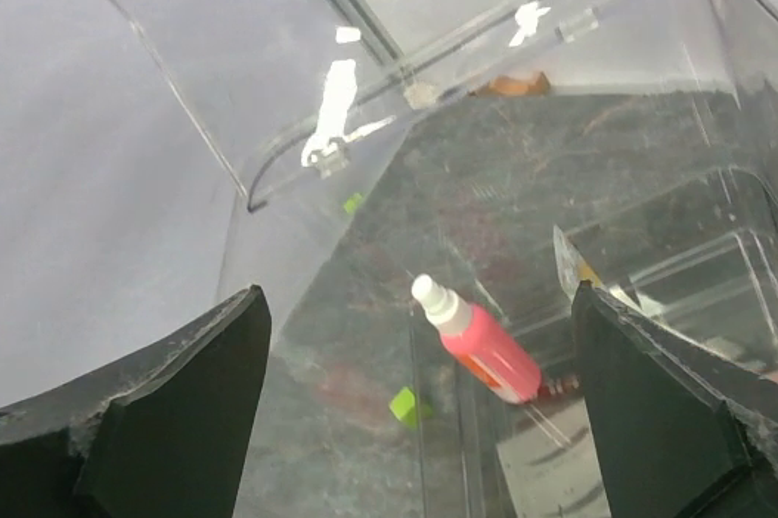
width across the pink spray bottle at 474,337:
3.1 centimetres
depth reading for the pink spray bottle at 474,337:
36.8 centimetres
